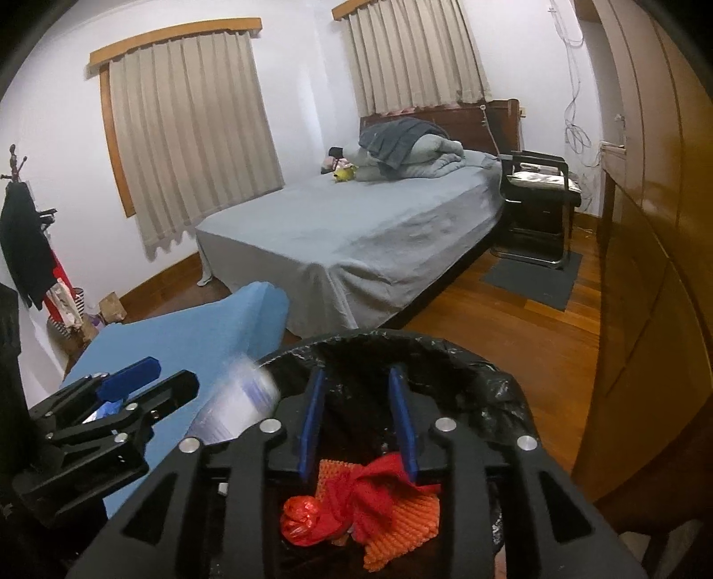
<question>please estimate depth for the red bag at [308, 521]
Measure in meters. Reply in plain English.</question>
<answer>The distance between the lens and the red bag at [308, 521] is 0.257 meters.</answer>
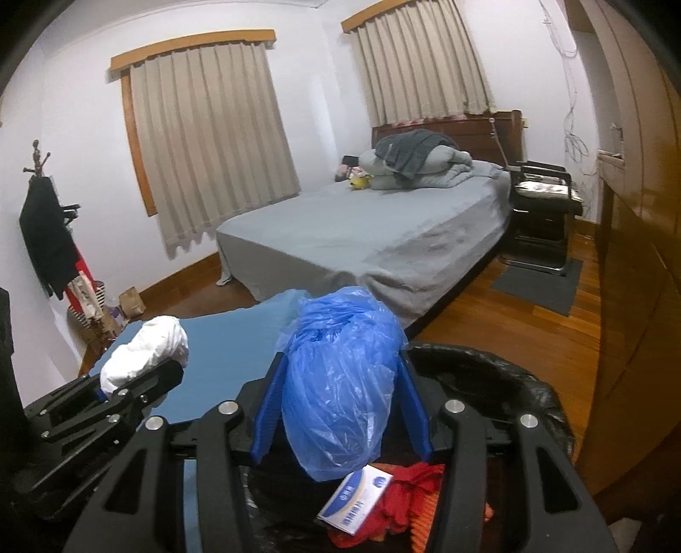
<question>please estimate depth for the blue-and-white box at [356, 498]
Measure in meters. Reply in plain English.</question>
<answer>The distance between the lens and the blue-and-white box at [356, 498] is 0.256 meters.</answer>
